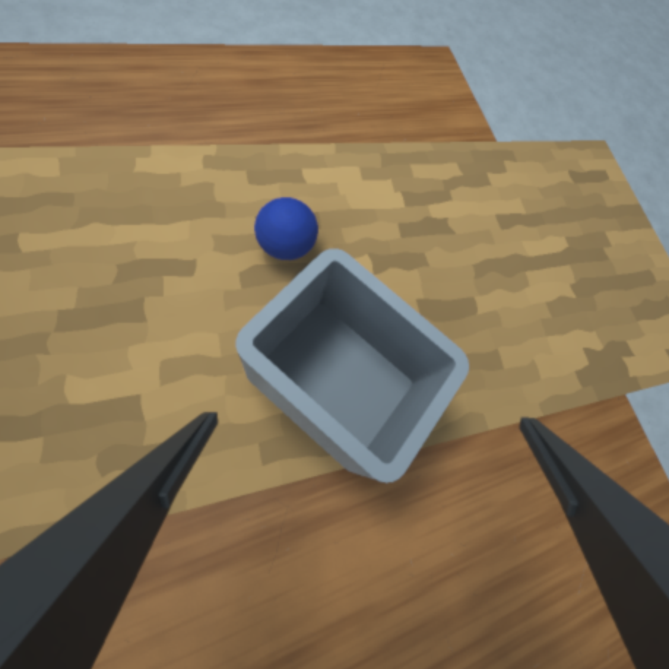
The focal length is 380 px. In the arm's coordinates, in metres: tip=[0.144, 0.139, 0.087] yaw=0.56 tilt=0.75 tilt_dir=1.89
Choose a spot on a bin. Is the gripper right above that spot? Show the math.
Bin: pixel (352, 365)
Where the gripper would land if lowered vertically: (340, 426)
Offset right in the image ≈ 0.016 m
Offset up in the image ≈ 0.038 m
Image right, in the arm's axes = (cos(yaw), sin(yaw)) = (cos(0.56), sin(0.56)) = (0.847, 0.531)
Image up, in the arm's axes = (-sin(yaw), cos(yaw)) = (-0.531, 0.847)
Move = offset right × image right + offset up × image up = 0.016 × (0.847, 0.531) + 0.038 × (-0.531, 0.847) = (-0.007, 0.041) m
Goal = tip + move = (0.144, 0.139) + (-0.007, 0.041) = (0.137, 0.180) m
Length of the move = √((-0.007)² + 0.041²) = 0.042 m
Lined up (within 0.02 m)? 0.042 ≥ 0.02, so no
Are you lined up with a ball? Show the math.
Ball: pixel (287, 228)
Where the gripper would land if lowered vertically: (340, 426)
Offset right in the image ≈ -0.032 m
Offset up in the image ≈ 0.109 m
Image right, in the arm's axes = (cos(yaw), sin(yaw)) = (cos(0.56), sin(0.56)) = (0.847, 0.531)
Image up, in the arm's axes = (-sin(yaw), cos(yaw)) = (-0.531, 0.847)
Move = offset right × image right + offset up × image up = -0.032 × (0.847, 0.531) + 0.109 × (-0.531, 0.847) = (-0.085, 0.075) m
Goal = tip + move = (0.144, 0.139) + (-0.085, 0.075) = (0.059, 0.214) m
Length of the move = √((-0.085)² + 0.075²) = 0.113 m
Lined up (within 0.02 m)? 0.113 ≥ 0.02, so no
